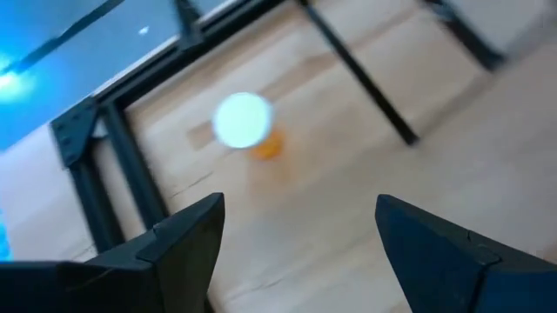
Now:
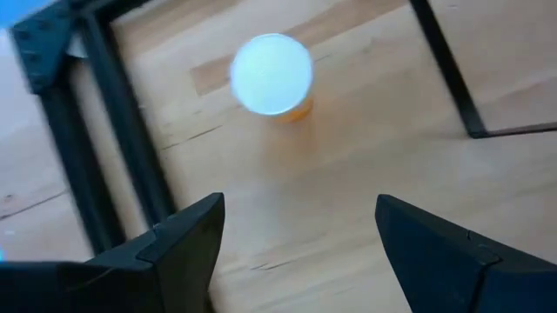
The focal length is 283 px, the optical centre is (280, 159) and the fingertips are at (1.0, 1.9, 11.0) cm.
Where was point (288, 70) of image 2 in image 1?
[255, 114]
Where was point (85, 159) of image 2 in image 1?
[107, 215]
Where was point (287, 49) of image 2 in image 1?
[252, 100]
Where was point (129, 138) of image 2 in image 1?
[142, 193]
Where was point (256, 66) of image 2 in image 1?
[231, 114]
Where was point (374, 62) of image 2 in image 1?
[324, 104]
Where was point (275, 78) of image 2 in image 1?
[246, 120]
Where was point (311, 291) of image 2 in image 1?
[307, 303]
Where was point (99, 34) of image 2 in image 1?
[117, 116]
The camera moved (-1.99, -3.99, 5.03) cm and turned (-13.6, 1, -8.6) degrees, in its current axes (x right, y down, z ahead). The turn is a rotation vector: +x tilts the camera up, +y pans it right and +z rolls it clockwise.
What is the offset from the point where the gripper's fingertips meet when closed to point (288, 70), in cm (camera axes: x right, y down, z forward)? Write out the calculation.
Same point in image 1: (255, 114)
Lens distortion: small
Corrected for the turn = (255, 114) rotated by (13.6, -1, 8.6) degrees = (261, 37)
Disparity in y = 37 - 70 = -33 px
Pixels from centre = 37 - 159 = -122 px
Depth = (focal length * move down - pixels from centre * move ahead) / disparity = (283 * (-3.99) - (-122) * 5.03) / (-33) = (-1129.17 - (-613.66)) / (-33) = -515.51 / (-33) = 15.6 cm
Right of the camera = (x - centre x) * depth / focal length = (288 - 280) * 15.6 / 283 = 0.4 cm
Down from the camera = (y - centre y) * depth / focal length = (70 - 159) * 15.6 / 283 = -4.9 cm
Offset = (right, down, depth) - fingertips = (0.4, -4.9, 15.6) - (1.0, 1.9, 11.0) = (-0.6, -6.8, 4.6) cm
If I closed now, would that point be between the fingertips? no
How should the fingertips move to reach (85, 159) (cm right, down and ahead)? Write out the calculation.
Same point in image 1: (107, 215)
Lens distortion: small
Corrected for the turn = (107, 215) rotated by (13.6, -1, 8.6) degrees = (100, 121)
Disparity in y = 121 - 159 = -38 px
Pixels from centre = 121 - 159 = -38 px
Depth = (focal length * move down - pixels from centre * move ahead) / disparity = (283 * (-3.99) - (-38) * 5.03) / (-38) = (-1129.17 - (-191.14)) / (-38) = -938.03 / (-38) = 24.7 cm
Right of the camera: about -17.2 cm
Down from the camera: about 0.0 cm
Offset = (right, down, depth) - fingertips = (-17.2, 0.0, 24.7) - (1.0, 1.9, 11.0) = (-18.2, -1.9, 13.7) cm
If I closed now, would that point be between the fingertips? no
